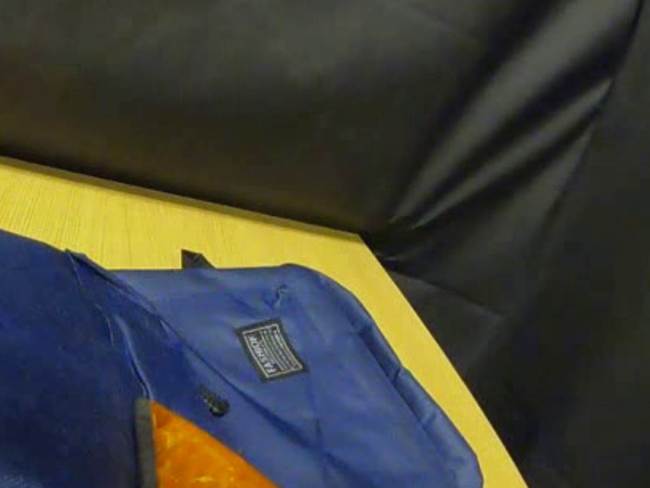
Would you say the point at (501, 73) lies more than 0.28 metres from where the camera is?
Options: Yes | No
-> Yes
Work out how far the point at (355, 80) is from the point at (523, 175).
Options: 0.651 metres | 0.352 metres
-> 0.352 metres
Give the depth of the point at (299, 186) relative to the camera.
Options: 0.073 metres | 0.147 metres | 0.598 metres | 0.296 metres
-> 0.598 metres
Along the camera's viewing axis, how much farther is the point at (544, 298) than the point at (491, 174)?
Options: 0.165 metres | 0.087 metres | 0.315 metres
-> 0.165 metres
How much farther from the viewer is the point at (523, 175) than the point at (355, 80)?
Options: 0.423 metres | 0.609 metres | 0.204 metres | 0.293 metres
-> 0.204 metres
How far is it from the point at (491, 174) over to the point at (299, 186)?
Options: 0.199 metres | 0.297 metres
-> 0.297 metres
